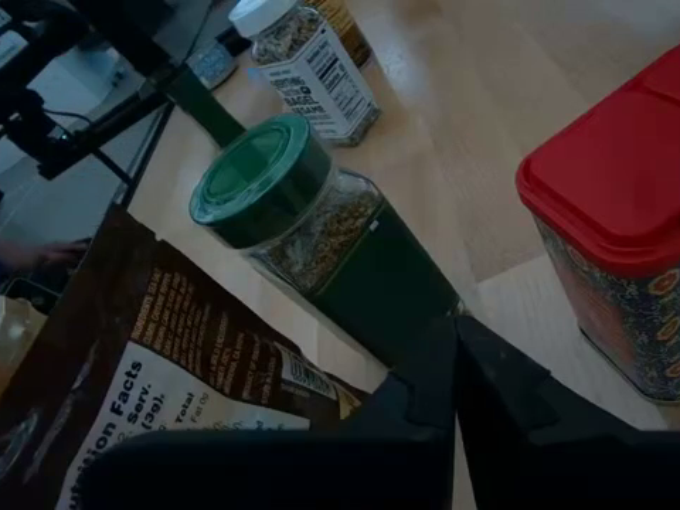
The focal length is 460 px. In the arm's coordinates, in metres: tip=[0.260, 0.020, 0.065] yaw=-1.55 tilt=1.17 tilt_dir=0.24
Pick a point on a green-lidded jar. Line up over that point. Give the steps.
Green-lidded jar: at (298, 211)
Spot straight below the gripper: (538, 439)
Error right in the image ≈ -0.034 m
Error up in the image ≈ 0.036 m
Image right, in the arm's axes = (cos(yaw), sin(yaw)) = (cos(-1.55), sin(-1.55)) = (0.021, -1.000)
Image up, in the arm's axes = (-sin(yaw), cos(yaw)) = (1.000, 0.021)
Move = error right * image right + error up * image up = -0.034 * (0.021, -1.000) + 0.036 * (1.000, 0.021) = (0.035, 0.035) m
Goal = tip + move = (0.260, 0.020) + (0.035, 0.035) = (0.295, 0.055) m
Distance to move = sqrt(0.035^2 + 0.035^2) = 0.049 m
Lined up before moving (within 0.02 m)? 0.049 >= 0.02, so no
